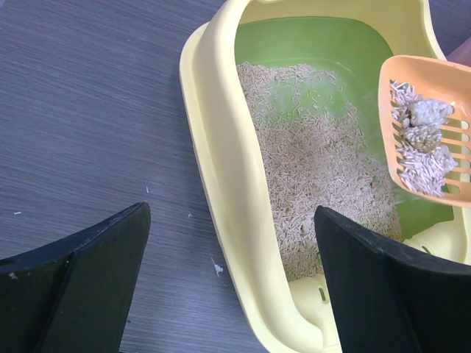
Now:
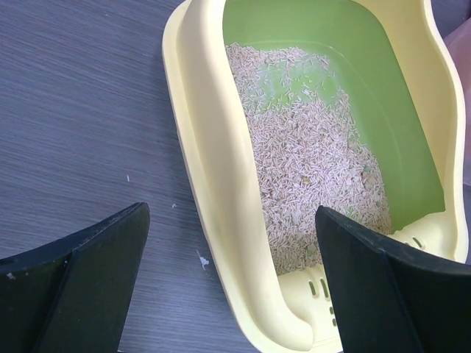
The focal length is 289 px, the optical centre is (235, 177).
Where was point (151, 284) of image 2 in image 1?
[168, 289]
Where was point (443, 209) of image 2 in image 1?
[452, 218]
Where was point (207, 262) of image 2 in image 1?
[221, 269]
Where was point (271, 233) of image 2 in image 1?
[283, 241]
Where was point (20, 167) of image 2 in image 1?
[51, 180]
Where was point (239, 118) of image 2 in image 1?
[249, 130]
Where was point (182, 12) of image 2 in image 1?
[198, 36]
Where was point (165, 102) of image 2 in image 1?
[181, 118]
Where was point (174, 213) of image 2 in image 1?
[190, 222]
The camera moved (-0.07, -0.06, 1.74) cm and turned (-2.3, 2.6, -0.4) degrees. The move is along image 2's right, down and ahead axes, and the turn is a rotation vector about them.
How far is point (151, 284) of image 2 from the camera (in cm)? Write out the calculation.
Same point in image 1: (168, 289)
Lens distortion: small
Without the rotation = (168, 289) rotated by (2.3, -2.6, 0.4) degrees = (154, 277)
Shift in y = 277 − 284 = -7 px, too small to triangulate
Depth by eye ≈ 29.2 cm
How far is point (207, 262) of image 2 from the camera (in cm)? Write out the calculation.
Same point in image 1: (221, 269)
Lens distortion: small
Without the rotation = (221, 269) rotated by (2.3, -2.6, 0.4) degrees = (207, 257)
Shift in y = 257 − 262 = -5 px, too small to triangulate
Depth by eye ≈ 31.1 cm
